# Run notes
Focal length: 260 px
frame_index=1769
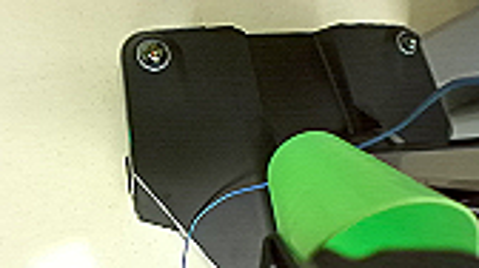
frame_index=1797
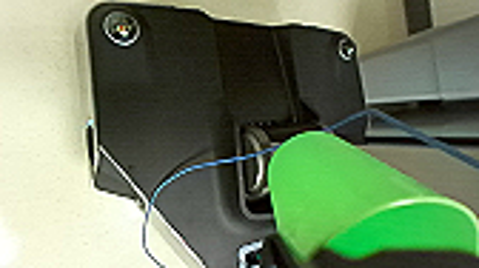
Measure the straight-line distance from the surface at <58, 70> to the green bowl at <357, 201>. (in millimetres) ~753 mm
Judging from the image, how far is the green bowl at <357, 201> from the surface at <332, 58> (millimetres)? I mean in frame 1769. ~436 mm
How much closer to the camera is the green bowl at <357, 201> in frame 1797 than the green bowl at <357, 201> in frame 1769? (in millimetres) 30 mm
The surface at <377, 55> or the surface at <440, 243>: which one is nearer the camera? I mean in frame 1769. the surface at <440, 243>
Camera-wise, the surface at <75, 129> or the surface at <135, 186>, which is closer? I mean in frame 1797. the surface at <135, 186>
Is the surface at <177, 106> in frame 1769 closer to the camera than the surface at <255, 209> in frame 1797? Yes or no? yes
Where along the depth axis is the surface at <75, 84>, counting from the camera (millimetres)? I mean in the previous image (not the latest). ~614 mm
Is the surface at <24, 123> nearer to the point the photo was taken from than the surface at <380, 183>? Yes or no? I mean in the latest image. no
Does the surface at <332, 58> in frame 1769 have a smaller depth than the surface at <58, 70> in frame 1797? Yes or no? yes
